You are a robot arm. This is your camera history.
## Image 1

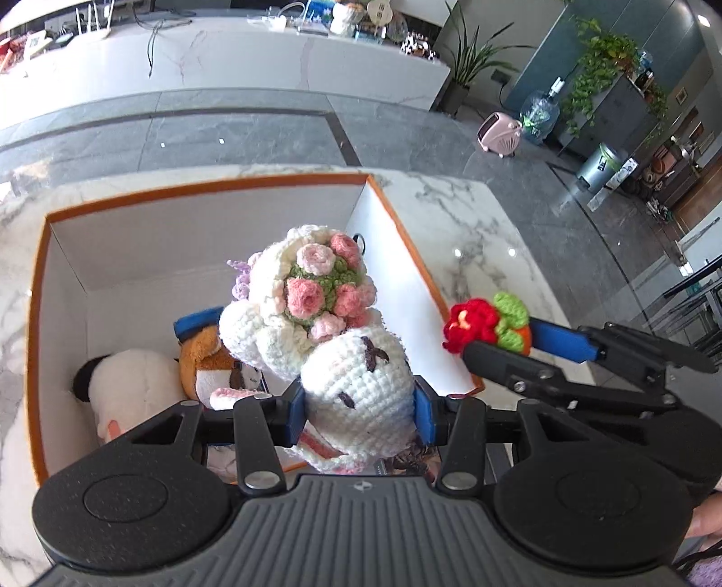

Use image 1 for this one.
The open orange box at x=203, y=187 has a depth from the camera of 23.5 centimeters.
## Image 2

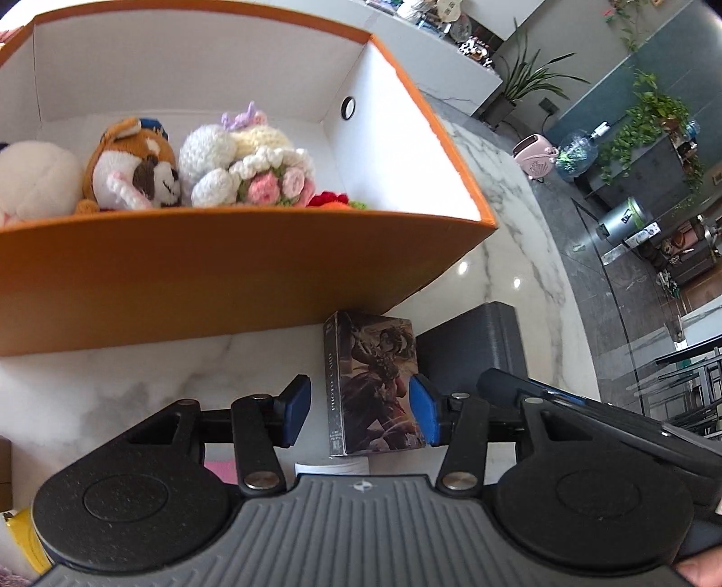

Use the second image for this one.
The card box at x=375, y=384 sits 19.6 centimeters from the camera.
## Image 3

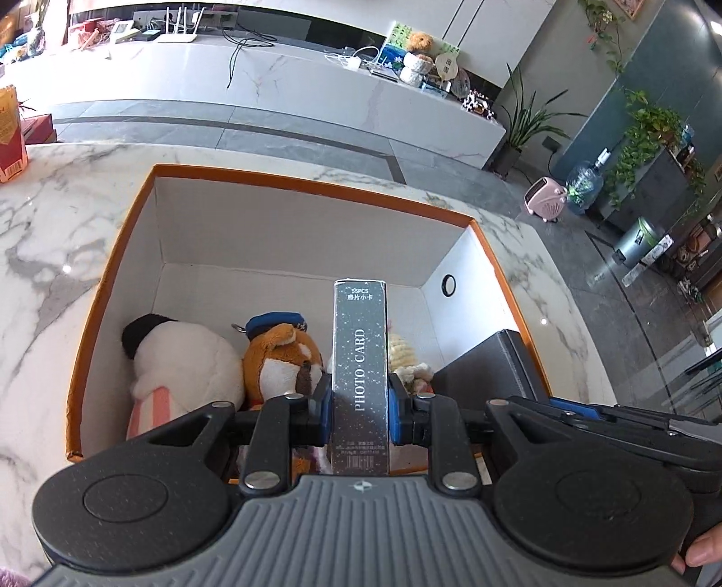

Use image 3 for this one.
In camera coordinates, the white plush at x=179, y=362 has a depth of 18.0 centimeters.
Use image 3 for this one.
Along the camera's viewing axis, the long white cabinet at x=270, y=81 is 128.6 centimeters out.
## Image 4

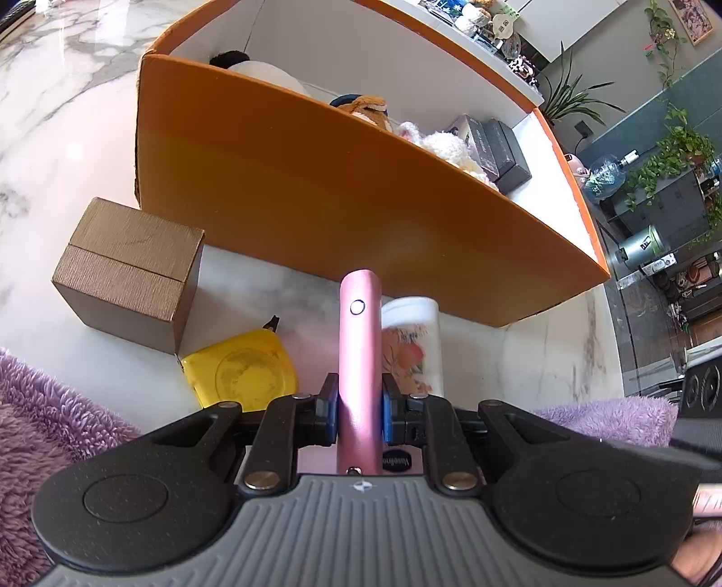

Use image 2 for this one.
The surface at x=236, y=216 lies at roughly 9.4 centimeters from the camera.
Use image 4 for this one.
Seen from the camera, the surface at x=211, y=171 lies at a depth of 13.1 centimeters.
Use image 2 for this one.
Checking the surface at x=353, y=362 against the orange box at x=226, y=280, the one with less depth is the orange box at x=226, y=280.
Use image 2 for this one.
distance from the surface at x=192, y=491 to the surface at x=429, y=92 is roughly 191.3 centimeters
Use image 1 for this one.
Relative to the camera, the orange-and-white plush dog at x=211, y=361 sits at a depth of 20.4 centimeters.
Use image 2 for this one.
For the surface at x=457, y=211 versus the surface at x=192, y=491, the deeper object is the surface at x=457, y=211.
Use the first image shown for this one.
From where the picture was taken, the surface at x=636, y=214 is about 262.4 centimeters away.
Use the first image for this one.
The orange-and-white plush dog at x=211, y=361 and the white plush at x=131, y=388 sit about 6.4 centimeters from each other.
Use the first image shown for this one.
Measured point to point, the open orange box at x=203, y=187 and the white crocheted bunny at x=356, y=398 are 21.2 centimeters apart.
